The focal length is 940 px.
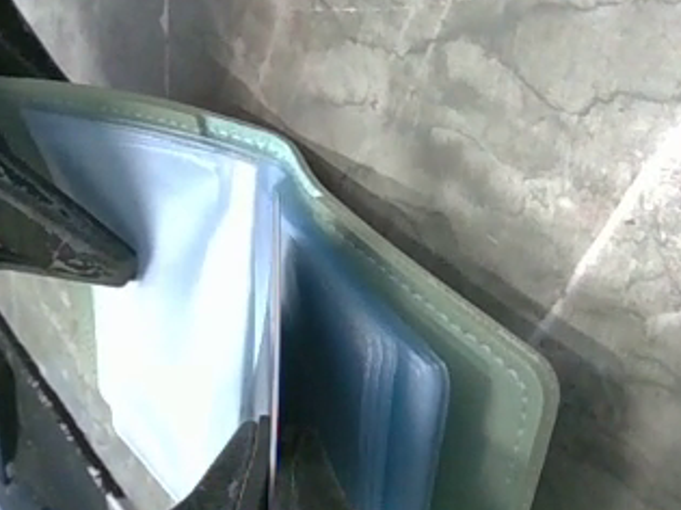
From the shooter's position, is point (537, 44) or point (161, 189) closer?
point (537, 44)

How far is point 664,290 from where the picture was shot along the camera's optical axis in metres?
0.117

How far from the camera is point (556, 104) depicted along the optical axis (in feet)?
0.415

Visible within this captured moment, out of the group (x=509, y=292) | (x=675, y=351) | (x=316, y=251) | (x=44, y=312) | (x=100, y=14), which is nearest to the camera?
(x=675, y=351)

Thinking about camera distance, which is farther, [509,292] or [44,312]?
[44,312]

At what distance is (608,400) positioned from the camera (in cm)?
12.8

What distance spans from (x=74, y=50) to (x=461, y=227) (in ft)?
0.526

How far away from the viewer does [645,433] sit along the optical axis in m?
0.124

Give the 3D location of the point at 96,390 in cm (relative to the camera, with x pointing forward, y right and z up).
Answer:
(32.1, -8.5, -4.7)

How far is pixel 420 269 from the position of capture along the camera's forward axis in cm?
15.1

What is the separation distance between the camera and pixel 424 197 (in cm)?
15.2

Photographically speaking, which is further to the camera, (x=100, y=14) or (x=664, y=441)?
(x=100, y=14)

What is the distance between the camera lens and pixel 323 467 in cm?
11.8

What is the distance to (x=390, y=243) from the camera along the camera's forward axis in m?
0.162

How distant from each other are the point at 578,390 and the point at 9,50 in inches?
5.57

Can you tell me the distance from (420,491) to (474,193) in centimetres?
4.8

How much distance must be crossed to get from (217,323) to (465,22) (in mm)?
90

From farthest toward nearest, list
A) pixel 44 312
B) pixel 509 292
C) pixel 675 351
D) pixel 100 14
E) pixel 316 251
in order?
pixel 44 312 > pixel 100 14 > pixel 316 251 > pixel 509 292 > pixel 675 351

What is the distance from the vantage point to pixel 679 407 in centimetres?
11.9

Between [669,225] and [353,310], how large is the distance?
0.179ft

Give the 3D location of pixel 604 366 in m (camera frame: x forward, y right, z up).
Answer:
(0.128, 0.036, -0.015)

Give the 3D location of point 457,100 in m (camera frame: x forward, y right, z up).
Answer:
(0.141, 0.017, 0.023)
